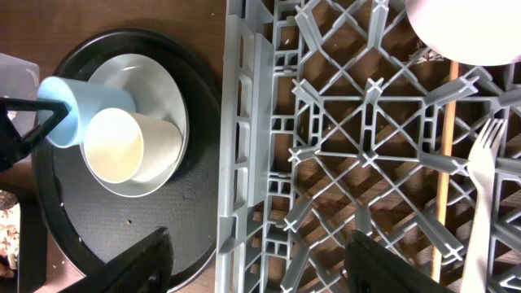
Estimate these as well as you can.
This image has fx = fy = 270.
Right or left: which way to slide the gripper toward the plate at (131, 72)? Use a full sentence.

To bring the tool in line with the plate at (131, 72), nudge it left.

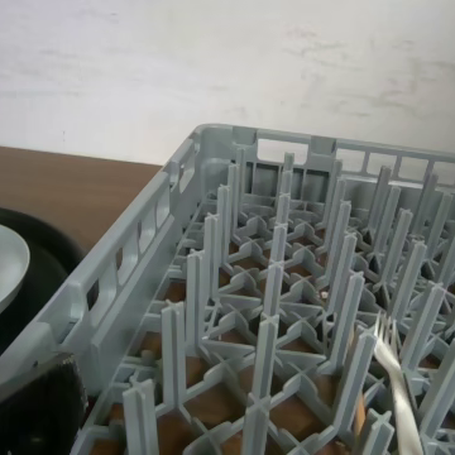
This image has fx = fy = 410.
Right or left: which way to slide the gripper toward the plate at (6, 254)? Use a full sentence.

To bring the tool in line with the plate at (6, 254), nudge it left.

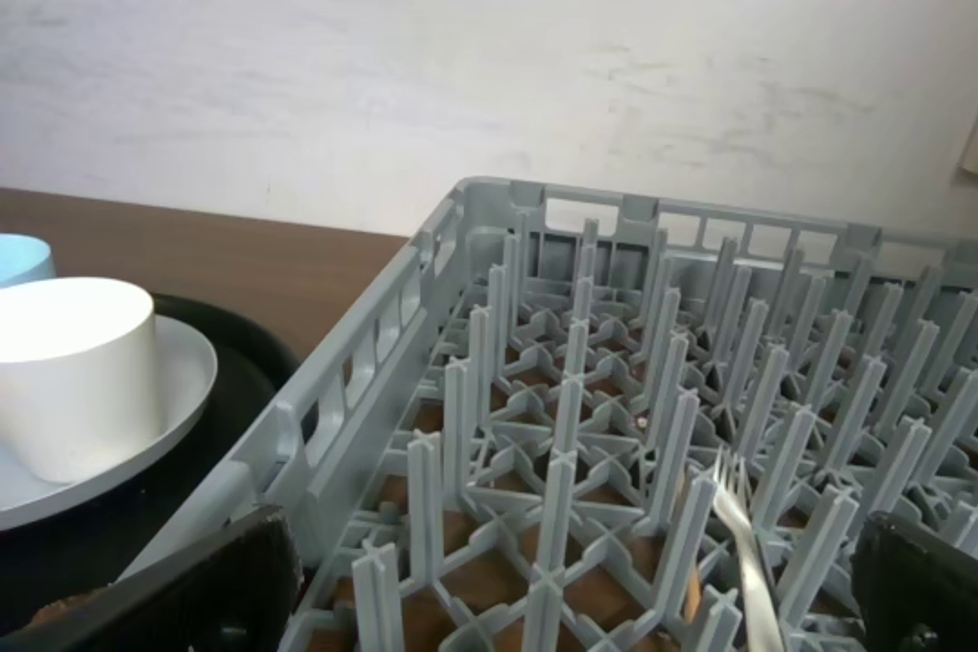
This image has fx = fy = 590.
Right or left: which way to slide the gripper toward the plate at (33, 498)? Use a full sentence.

To bring the tool in line with the plate at (33, 498), nudge it left.

